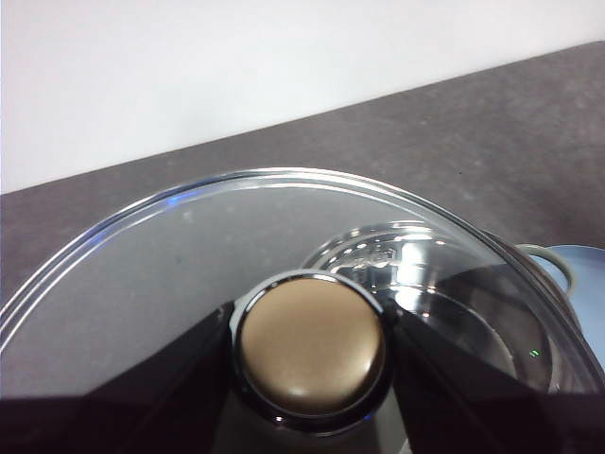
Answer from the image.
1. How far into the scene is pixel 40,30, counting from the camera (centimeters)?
Pixel 40,30 sits about 62.7 cm away.
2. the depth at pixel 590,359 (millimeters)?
Somewhere near 154 mm.
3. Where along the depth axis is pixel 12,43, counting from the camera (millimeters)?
Close to 625 mm.
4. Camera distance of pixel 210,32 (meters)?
Maybe 0.709 m.
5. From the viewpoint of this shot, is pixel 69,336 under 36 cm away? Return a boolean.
True
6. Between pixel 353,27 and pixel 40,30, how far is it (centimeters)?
roughly 50.4 cm
